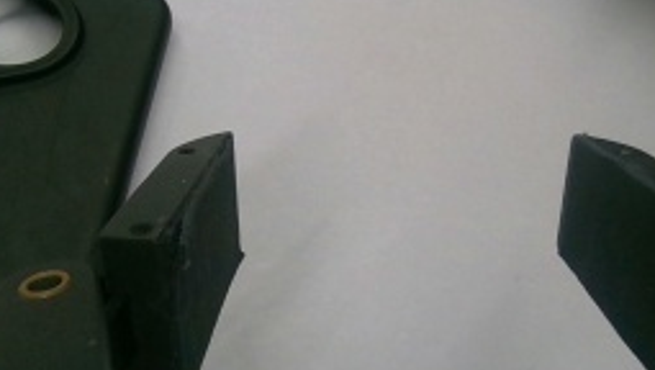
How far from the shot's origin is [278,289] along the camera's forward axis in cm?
16.1

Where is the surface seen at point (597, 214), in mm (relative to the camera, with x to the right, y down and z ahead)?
(48, 5, 97)

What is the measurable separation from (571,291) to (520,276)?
0.021m

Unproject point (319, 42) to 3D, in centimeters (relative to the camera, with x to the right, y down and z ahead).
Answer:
(-0.3, -5.4, 21.0)

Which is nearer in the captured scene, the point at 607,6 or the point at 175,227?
the point at 175,227

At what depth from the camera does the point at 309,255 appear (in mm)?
169

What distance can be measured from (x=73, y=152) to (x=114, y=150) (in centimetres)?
1.0

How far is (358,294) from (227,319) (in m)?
0.040

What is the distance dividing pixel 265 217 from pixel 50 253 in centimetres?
5.9

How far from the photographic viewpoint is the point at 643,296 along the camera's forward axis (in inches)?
3.31

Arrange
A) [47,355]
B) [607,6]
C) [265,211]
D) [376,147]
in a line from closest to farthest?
[47,355], [265,211], [376,147], [607,6]

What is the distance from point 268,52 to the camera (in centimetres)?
20.0

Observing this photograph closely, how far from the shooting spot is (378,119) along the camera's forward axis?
202 millimetres

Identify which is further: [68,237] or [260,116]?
[260,116]

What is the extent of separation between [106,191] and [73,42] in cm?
4.8

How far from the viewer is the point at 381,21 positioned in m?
0.227

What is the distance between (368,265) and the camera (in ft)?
0.568

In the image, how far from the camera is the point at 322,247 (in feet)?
0.561

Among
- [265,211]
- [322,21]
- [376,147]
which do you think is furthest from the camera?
[322,21]

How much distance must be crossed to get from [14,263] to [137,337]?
0.074 meters

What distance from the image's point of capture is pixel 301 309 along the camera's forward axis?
0.526ft

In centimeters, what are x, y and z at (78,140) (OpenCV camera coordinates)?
(-6.7, -1.2, 15.1)

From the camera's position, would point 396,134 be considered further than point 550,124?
No
